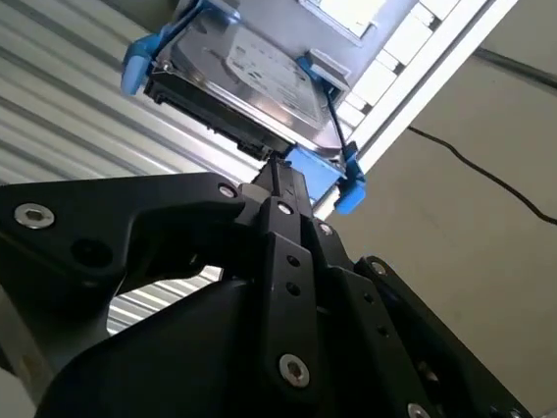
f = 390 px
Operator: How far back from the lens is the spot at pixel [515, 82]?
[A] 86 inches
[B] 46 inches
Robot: [B]
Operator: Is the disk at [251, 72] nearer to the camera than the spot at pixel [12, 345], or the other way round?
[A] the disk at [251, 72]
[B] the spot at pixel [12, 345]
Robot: [B]
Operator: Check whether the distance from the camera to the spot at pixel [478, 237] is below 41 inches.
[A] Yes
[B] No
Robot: [B]
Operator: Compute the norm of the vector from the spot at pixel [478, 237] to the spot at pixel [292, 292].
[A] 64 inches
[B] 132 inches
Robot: [A]
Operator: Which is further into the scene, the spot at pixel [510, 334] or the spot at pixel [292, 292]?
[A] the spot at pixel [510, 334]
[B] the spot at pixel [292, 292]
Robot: [A]
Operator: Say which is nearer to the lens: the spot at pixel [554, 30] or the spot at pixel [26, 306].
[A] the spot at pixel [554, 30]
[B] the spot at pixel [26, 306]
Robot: [B]
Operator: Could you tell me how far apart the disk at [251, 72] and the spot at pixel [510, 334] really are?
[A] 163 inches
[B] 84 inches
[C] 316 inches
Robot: [B]
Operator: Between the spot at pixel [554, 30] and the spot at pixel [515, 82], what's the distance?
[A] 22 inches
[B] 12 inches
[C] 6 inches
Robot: [C]
